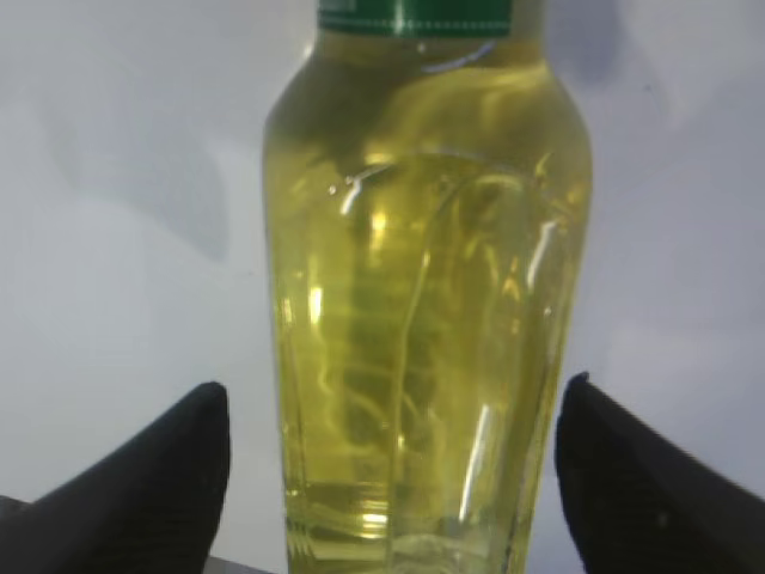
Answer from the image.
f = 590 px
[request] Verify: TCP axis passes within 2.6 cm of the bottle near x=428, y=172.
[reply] No.
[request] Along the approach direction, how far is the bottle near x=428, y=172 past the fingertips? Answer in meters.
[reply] Around 0.044 m forward.
